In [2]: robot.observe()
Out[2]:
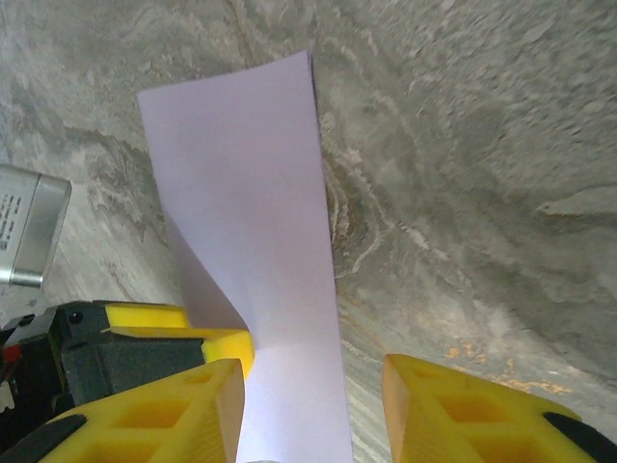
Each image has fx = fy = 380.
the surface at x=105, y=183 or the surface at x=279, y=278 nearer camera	The surface at x=279, y=278.
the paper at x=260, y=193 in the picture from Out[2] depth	16.0 cm.
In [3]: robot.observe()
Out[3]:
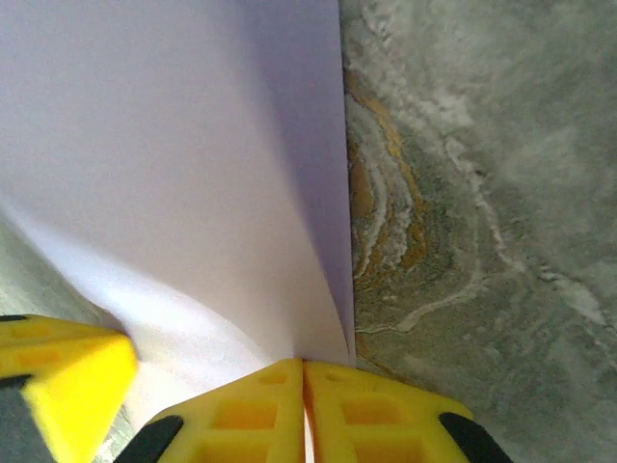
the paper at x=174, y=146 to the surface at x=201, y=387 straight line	7.9 cm.
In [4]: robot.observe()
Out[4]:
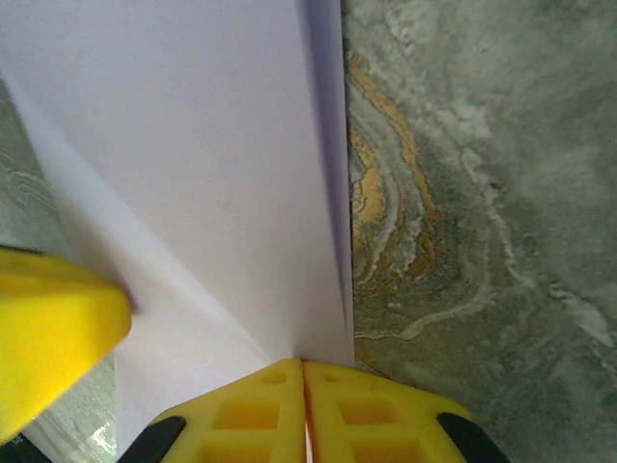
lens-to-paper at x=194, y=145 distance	7.7 cm.
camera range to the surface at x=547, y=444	6.6 cm.
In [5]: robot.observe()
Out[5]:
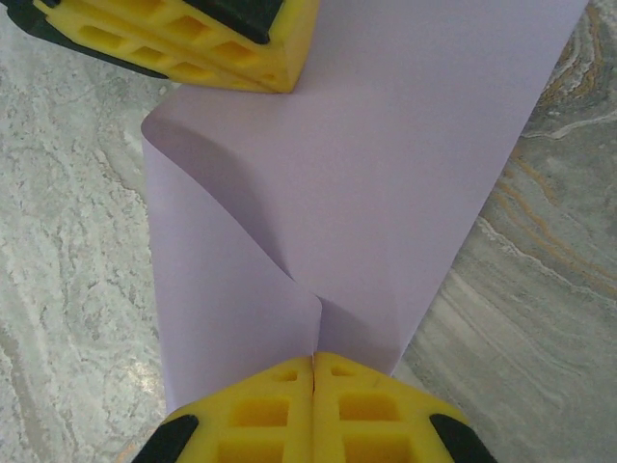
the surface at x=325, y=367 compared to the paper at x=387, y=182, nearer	The surface at x=325, y=367.
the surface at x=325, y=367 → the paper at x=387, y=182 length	5.3 cm.
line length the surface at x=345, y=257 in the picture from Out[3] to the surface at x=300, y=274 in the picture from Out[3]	1.1 cm.
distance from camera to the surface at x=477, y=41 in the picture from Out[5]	10.9 cm.
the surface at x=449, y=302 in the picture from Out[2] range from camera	11.2 cm.
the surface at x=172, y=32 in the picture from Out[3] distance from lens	6.6 cm.
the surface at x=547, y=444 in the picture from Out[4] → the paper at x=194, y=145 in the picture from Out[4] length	8.6 cm.
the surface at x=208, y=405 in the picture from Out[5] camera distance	6.7 cm.
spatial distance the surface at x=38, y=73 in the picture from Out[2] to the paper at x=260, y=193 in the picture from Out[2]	30.4 cm.
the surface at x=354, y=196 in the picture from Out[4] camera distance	6.5 cm.
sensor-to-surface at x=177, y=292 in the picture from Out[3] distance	10.1 cm.
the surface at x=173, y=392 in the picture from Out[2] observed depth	7.2 cm.
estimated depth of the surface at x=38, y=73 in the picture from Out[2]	33.0 cm.
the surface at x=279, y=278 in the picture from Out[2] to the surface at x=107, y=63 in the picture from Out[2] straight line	17.9 cm.
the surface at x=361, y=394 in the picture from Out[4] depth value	7.1 cm.
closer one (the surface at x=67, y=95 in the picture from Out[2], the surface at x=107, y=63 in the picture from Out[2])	The surface at x=107, y=63 in the picture from Out[2].
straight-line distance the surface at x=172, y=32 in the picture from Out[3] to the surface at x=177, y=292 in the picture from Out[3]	6.3 cm.
